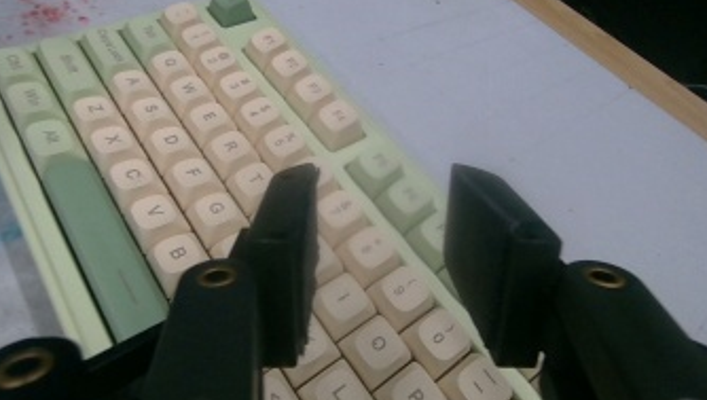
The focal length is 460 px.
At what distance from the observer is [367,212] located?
0.177 meters

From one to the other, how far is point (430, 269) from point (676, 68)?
1663mm

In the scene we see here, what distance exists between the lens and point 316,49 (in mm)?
285

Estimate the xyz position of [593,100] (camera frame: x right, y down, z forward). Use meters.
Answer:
(0.167, -0.069, 0.319)

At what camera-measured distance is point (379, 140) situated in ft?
0.655

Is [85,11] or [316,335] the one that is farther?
[85,11]

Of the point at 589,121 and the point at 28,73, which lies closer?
the point at 28,73

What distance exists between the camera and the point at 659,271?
23.6cm

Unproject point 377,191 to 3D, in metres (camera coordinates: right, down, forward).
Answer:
(0.010, -0.003, 0.182)

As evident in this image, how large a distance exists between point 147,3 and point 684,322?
339 mm

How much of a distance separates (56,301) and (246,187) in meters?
0.071

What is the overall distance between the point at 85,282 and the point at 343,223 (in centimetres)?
8.9

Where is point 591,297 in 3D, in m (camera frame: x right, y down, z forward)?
(0.034, 0.014, 0.066)

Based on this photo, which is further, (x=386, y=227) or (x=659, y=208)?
(x=659, y=208)

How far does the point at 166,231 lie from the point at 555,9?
1.362ft

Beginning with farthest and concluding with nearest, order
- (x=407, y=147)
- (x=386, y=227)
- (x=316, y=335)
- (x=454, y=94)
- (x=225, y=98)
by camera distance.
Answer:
1. (x=454, y=94)
2. (x=407, y=147)
3. (x=225, y=98)
4. (x=386, y=227)
5. (x=316, y=335)

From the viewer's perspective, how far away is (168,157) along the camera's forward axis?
174mm

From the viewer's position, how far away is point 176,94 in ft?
0.634

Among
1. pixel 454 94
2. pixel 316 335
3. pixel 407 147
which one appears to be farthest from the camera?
pixel 454 94

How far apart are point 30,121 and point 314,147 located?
11.0 cm

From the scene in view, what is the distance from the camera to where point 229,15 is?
23.0 centimetres

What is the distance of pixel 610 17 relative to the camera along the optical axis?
1591mm

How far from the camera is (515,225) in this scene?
0.251ft
